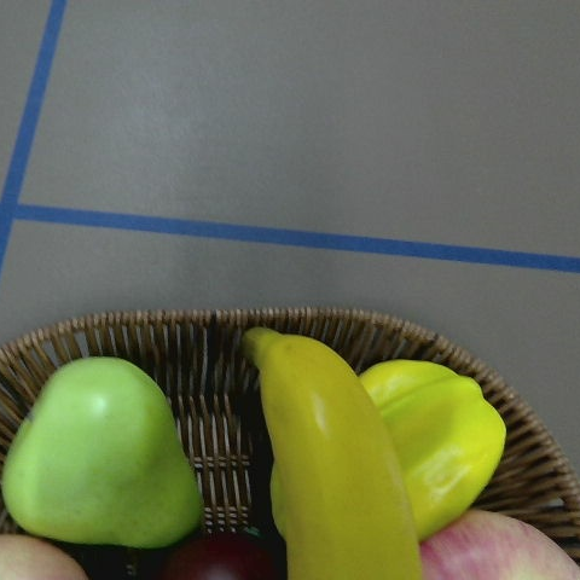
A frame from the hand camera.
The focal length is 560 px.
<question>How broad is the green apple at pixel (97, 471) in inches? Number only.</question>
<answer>2.4</answer>
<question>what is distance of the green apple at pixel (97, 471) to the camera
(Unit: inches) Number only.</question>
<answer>7.1</answer>
